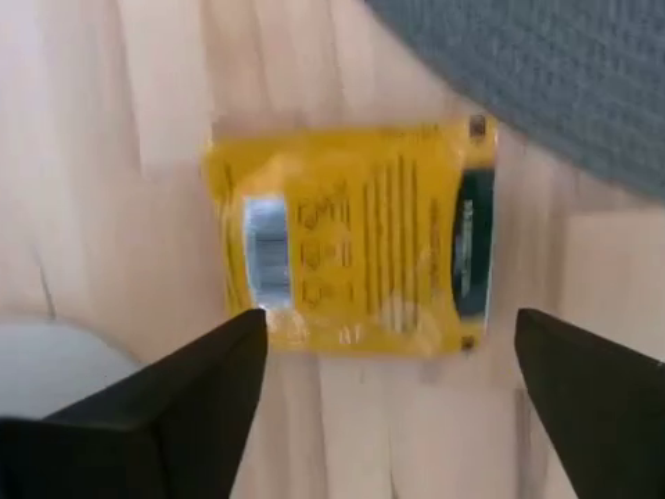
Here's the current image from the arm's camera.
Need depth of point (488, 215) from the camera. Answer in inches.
Depth: 4.4 inches.
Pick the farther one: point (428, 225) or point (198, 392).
Looks like point (428, 225).
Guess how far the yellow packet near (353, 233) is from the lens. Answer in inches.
Close to 4.5 inches.
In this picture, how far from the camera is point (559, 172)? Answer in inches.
Estimated at 4.5 inches.
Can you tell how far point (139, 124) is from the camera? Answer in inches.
Looks like 5.1 inches.
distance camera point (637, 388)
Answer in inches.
Point (637, 388) sits about 2.6 inches away.
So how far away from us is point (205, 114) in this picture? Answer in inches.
I'd say 5.0 inches.
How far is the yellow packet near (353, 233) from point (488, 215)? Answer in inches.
Close to 1.3 inches.
